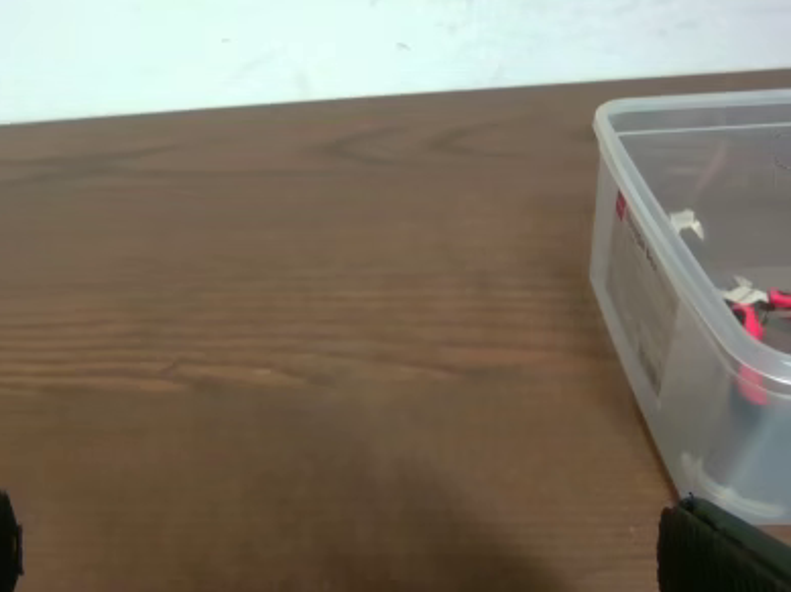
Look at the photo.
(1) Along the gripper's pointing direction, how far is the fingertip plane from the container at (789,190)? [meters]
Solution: 0.258m.
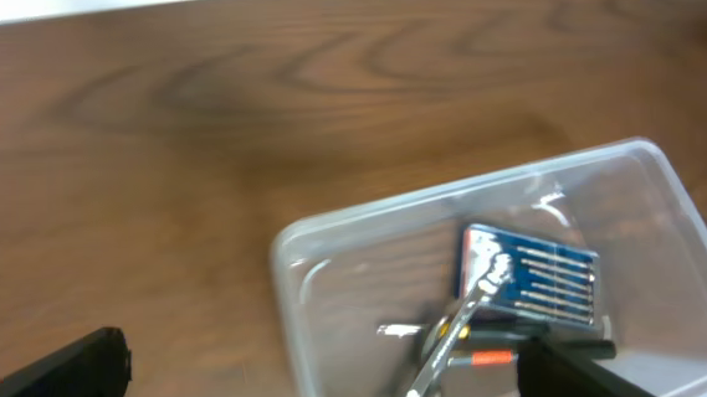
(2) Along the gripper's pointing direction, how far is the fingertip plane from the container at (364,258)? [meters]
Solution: 0.229m.
